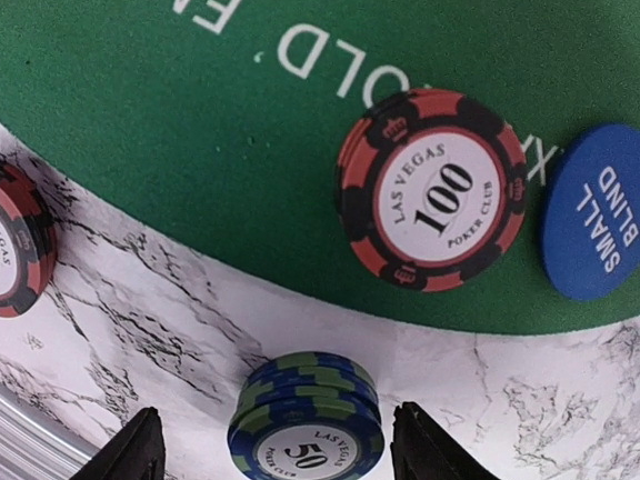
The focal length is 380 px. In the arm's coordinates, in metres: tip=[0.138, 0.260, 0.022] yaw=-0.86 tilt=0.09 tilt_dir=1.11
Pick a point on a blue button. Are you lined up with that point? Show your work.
Blue button: pixel (589, 227)
Where the gripper would land: (279, 429)
Error right in the image ≈ 0.080 m
Error up in the image ≈ 0.056 m
Image right, in the arm's axes = (cos(yaw), sin(yaw)) = (cos(-0.86), sin(-0.86)) = (0.652, -0.758)
Image up, in the arm's axes = (-sin(yaw), cos(yaw)) = (0.758, 0.652)
Move = error right × image right + error up × image up = 0.080 × (0.652, -0.758) + 0.056 × (0.758, 0.652) = (0.095, -0.024) m
Target = tip + move = (0.138, 0.260) + (0.095, -0.024) = (0.233, 0.236) m
Distance to move = √(0.095² + (-0.024)²) = 0.098 m
Lined up (within 0.02 m)? 0.098 ≥ 0.02, so no
